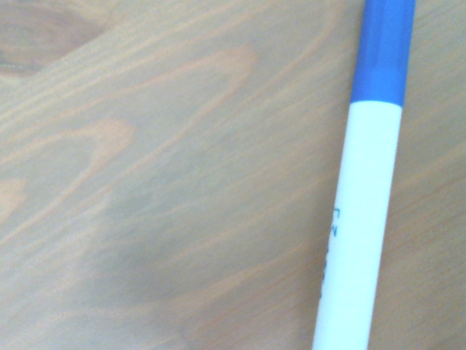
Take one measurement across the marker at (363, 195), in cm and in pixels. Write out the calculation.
True size ~ 1.4 cm
Endpoints: (337, 191), (388, 199)
Size in pixels = sqrt((388 - 337)**2 + (199 - 191)**2) = 52 px
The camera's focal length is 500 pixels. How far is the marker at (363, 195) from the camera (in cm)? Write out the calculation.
Distance from the camera = focal length * true size / size in pixels = 500 * 1.4 / 52 = 13.5 cm
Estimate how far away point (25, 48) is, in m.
0.16
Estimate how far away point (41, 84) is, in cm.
16.0
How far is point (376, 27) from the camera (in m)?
0.14
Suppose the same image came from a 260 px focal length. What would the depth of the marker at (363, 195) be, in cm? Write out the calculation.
Distance from the camera = focal length * true size / size in pixels = 260 * 1.4 / 52 = 7.0 cm
